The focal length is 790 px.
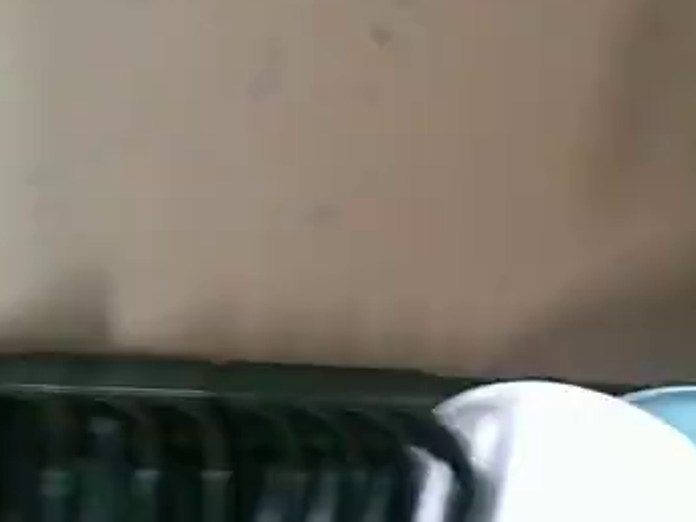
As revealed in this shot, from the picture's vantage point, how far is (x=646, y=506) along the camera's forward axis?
30.7 cm

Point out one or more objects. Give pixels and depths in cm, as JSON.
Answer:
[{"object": "rack", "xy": [128, 490], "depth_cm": 32.4}]

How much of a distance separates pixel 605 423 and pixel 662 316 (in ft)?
0.309

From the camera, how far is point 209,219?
32.7cm

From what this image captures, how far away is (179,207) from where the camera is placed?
1.063 feet

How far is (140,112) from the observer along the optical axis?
31.0 centimetres

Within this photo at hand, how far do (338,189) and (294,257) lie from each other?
35 millimetres

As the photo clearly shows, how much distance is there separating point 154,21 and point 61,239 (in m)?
0.092

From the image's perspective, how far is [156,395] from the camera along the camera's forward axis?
12.55 inches

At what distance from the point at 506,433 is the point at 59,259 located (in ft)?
0.656

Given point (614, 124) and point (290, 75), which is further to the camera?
point (614, 124)

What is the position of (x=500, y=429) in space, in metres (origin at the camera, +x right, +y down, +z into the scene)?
(0.068, 0.076, 0.343)

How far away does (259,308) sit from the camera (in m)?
0.344

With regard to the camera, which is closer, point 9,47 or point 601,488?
point 9,47

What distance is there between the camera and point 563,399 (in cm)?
31.6

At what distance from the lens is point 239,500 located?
33.5cm

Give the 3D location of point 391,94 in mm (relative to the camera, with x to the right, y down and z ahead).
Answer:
(18, -67, 321)
